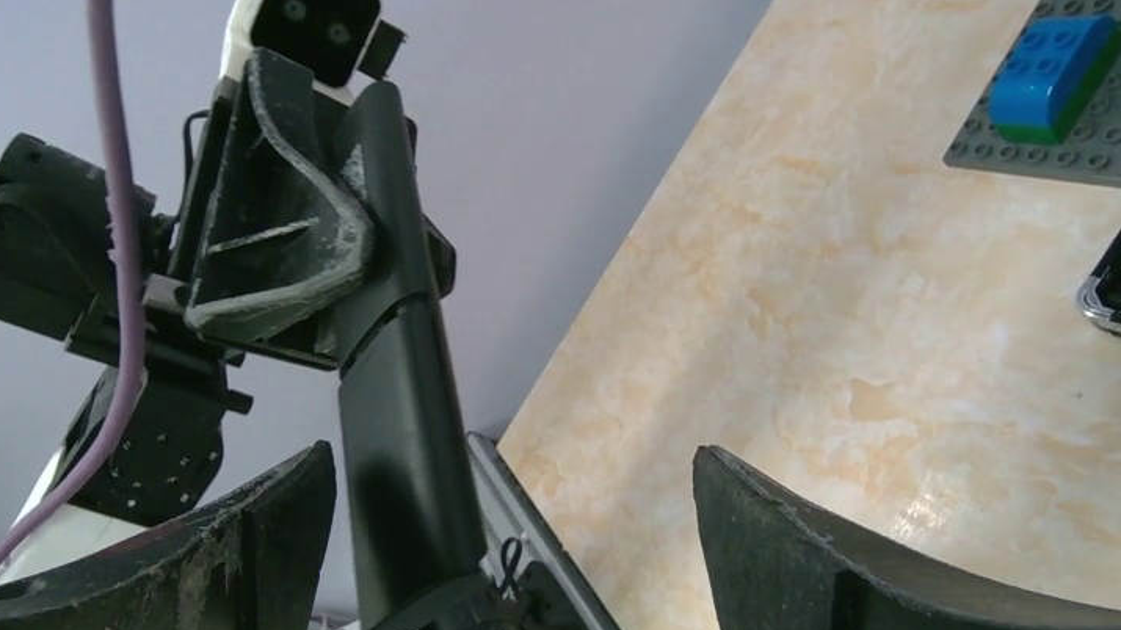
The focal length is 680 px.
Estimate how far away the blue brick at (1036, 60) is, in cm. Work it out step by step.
True span ≈ 4.1 cm
Edges: (1014, 46), (1076, 86)
Span in pixels = √((1076 - 1014)² + (86 - 46)²) = 74 px
Depth = focal length × true span / span in pixels = 680 × 4.1 / 74 = 37.7 cm
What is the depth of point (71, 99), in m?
0.50
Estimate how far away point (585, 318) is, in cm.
69.4
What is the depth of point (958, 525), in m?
0.37
